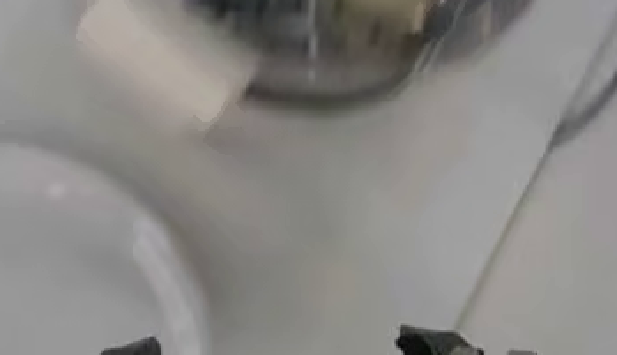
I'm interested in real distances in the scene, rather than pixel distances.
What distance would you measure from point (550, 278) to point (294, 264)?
11.15 inches

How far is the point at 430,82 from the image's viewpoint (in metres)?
0.586

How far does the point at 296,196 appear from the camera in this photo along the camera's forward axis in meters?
0.523

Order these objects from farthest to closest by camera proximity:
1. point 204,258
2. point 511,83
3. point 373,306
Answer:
point 511,83
point 373,306
point 204,258

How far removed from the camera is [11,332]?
0.407 meters

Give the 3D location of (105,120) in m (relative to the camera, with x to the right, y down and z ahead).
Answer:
(-0.163, -0.045, 0.455)

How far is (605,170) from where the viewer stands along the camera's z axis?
0.664m

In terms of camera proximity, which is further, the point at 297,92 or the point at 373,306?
the point at 373,306

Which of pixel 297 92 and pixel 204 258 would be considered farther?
pixel 204 258

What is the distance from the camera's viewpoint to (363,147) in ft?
1.823

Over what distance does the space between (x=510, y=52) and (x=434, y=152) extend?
134mm

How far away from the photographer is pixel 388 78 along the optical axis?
39.2 centimetres

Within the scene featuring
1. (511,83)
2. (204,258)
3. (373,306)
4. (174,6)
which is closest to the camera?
(174,6)

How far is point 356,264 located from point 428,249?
0.264 feet

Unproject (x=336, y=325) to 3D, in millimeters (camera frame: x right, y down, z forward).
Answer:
(25, 135, 528)

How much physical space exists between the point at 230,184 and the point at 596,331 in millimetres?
435

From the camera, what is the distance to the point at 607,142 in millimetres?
667

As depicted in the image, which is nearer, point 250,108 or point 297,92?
point 297,92

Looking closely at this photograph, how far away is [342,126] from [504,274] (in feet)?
0.739

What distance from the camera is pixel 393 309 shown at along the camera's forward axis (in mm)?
555

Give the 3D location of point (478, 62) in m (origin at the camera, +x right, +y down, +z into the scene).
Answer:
(0.167, -0.113, 0.607)

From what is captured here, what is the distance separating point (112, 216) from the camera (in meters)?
0.435

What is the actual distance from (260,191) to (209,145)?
2.36 inches
